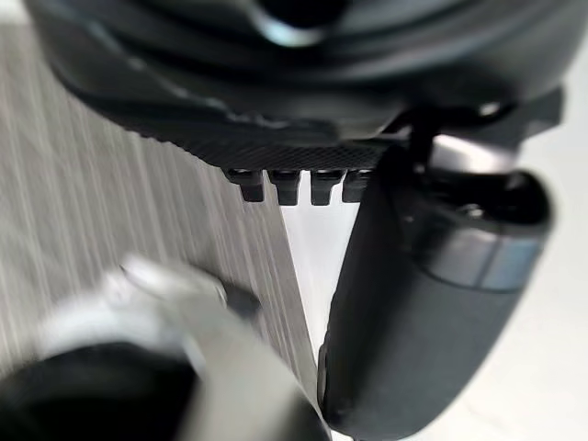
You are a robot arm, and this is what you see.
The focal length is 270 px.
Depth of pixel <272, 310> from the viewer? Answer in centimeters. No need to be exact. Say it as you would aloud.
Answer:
Sixty-four centimetres.
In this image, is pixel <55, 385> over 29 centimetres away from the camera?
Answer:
No.
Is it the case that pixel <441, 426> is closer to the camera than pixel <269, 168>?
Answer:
No.
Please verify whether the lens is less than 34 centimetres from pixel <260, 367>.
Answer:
Yes.
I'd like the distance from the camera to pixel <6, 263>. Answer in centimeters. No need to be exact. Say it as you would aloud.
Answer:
Forty-seven centimetres.
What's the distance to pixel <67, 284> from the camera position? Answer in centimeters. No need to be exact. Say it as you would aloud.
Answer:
Fifty centimetres.
